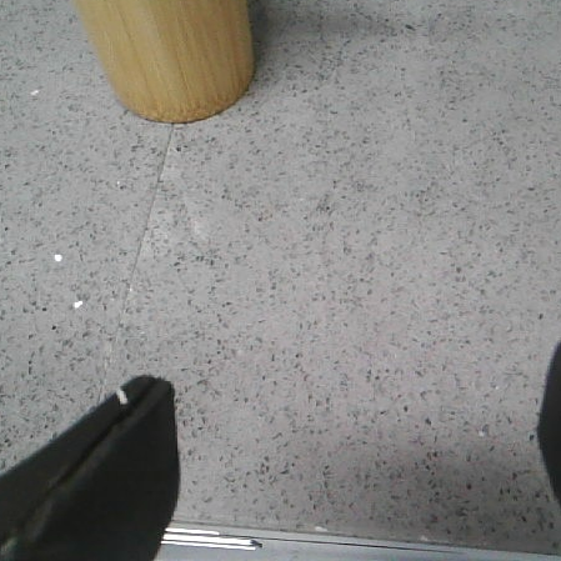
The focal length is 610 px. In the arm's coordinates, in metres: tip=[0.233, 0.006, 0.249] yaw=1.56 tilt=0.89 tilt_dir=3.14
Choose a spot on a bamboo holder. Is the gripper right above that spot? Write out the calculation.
Bamboo holder: pixel (165, 23)
Where the gripper would land: (365, 516)
Offset right in the image ~ -0.081 m
Offset up in the image ~ 0.193 m
Image right, in the arm's axes = (cos(yaw), sin(yaw)) = (cos(1.56), sin(1.56)) = (0.011, 1.000)
Image up, in the arm's axes = (-sin(yaw), cos(yaw)) = (-1.000, 0.011)
Move = offset right * image right + offset up * image up = -0.081 * (0.011, 1.000) + 0.193 * (-1.000, 0.011) = (-0.194, -0.079) m
New position = tip + move = (0.233, 0.006) + (-0.194, -0.079) = (0.039, -0.073) m
Distance to move = sqrt((-0.194)**2 + (-0.079)**2) = 0.209 m
Lined up (within 0.02 m)? 0.209 >= 0.02, so no
